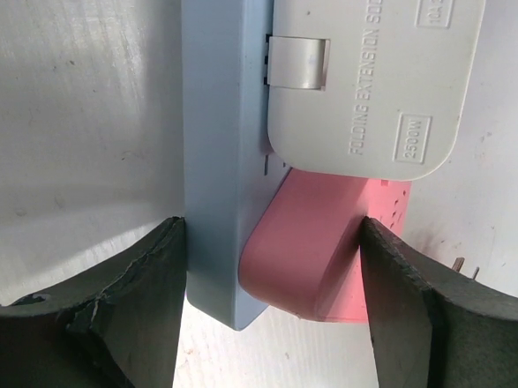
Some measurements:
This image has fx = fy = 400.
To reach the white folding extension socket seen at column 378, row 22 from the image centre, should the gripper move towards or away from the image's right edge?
Towards.
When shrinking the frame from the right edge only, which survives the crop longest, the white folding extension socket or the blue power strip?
The blue power strip.
